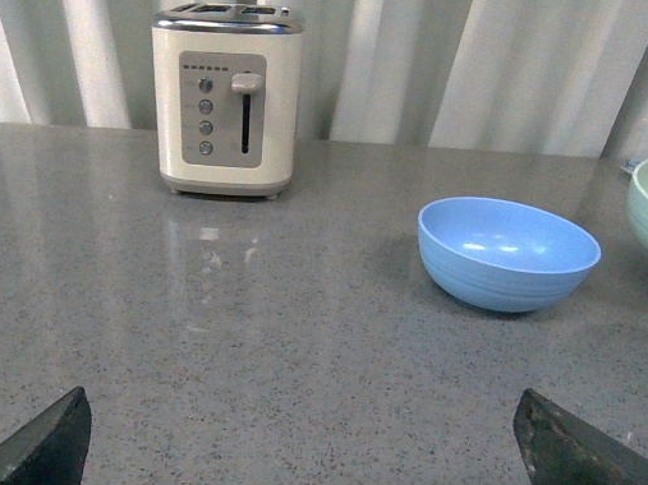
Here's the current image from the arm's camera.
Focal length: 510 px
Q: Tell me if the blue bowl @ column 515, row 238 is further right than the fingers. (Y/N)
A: Y
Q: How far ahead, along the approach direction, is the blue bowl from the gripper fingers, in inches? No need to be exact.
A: 14
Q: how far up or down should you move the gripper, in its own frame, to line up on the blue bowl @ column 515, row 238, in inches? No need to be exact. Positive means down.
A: 4
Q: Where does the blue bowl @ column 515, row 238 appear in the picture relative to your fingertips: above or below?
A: above
